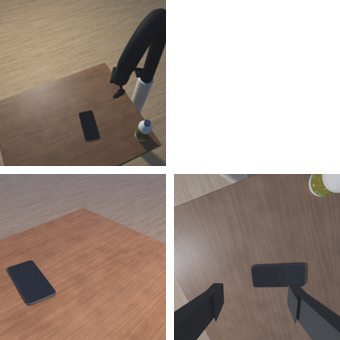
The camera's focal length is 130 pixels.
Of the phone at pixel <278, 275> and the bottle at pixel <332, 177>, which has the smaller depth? bottle
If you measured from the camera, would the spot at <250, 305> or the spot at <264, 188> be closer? spot at <264, 188>
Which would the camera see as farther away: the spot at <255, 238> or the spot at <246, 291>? spot at <246, 291>
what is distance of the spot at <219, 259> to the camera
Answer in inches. 15.9
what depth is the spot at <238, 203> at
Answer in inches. 13.2
